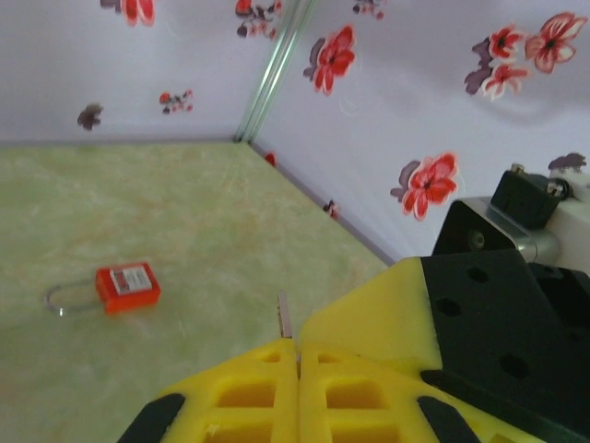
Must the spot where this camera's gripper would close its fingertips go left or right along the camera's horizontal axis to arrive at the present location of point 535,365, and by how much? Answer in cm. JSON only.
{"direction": "right", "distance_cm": 4.8}

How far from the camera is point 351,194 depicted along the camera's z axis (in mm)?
667

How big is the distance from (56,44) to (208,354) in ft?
1.32

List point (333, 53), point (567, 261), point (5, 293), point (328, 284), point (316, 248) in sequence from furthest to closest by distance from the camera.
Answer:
point (333, 53) > point (316, 248) > point (328, 284) > point (5, 293) > point (567, 261)

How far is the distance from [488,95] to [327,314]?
535 mm

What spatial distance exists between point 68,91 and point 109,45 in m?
0.08

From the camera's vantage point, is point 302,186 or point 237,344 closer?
point 237,344

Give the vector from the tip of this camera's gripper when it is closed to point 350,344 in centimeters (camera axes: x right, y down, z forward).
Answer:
(1.2, -0.1, -1.0)

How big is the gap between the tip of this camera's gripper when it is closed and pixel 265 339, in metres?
0.29

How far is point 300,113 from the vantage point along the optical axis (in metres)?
0.70

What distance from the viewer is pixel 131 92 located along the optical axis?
1.747 ft

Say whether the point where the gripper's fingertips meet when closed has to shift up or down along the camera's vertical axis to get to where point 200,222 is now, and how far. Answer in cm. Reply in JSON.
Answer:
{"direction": "up", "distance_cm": 2.8}

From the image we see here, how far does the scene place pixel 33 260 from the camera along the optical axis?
321 mm

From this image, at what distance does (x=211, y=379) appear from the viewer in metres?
0.07

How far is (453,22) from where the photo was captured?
52.3cm

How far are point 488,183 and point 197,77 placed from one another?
49.0 cm

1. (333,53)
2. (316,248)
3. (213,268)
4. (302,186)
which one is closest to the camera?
(213,268)

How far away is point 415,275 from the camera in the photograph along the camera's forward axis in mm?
93

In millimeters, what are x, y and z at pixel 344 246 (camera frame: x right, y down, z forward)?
(79, 41, 585)

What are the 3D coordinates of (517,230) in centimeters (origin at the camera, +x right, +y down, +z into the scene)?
(8.8, 0.4, 14.1)

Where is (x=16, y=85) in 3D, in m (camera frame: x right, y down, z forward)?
(-0.329, -0.160, 0.423)

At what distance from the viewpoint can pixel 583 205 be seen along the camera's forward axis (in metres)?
0.14

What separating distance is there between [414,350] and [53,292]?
1.079 ft

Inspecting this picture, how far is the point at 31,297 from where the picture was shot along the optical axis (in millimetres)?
294

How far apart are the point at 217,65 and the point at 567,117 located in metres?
0.53

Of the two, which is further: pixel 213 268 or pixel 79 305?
pixel 213 268

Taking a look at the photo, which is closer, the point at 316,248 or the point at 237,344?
the point at 237,344
